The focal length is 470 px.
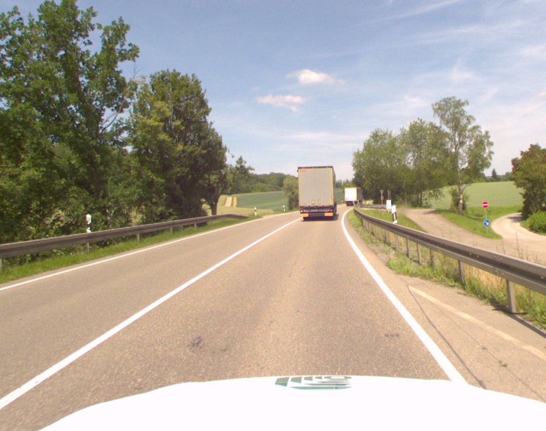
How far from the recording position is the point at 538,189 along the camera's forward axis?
5457cm

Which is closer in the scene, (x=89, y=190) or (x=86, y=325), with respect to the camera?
(x=86, y=325)

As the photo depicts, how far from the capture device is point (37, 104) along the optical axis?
2137 cm

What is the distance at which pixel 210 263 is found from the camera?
40.0ft

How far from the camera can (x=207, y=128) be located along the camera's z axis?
36072 millimetres

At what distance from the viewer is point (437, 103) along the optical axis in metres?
59.9

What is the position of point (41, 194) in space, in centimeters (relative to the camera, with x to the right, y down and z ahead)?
(-905, -84, 1929)

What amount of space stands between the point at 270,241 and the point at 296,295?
10.7m

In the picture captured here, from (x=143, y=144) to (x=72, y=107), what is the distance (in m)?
8.42

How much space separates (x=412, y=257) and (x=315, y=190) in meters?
21.5

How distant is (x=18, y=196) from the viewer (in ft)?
65.0

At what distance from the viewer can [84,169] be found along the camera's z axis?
22.3 m

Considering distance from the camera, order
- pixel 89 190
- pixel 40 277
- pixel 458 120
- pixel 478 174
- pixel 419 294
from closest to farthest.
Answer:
pixel 419 294 < pixel 40 277 < pixel 89 190 < pixel 458 120 < pixel 478 174

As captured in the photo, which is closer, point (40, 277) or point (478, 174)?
point (40, 277)

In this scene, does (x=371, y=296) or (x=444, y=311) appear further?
(x=371, y=296)

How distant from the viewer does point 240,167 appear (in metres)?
64.0

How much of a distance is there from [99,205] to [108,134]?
7187 millimetres

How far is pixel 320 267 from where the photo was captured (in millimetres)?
10717

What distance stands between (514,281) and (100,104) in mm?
23755

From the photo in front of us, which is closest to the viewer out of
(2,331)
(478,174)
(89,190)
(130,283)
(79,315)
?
(2,331)

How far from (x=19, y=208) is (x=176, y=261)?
8.94 m

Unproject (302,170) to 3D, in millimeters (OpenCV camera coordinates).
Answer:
(2252, -3173, 33449)

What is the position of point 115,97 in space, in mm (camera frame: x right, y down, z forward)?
(-8865, -6681, 27349)
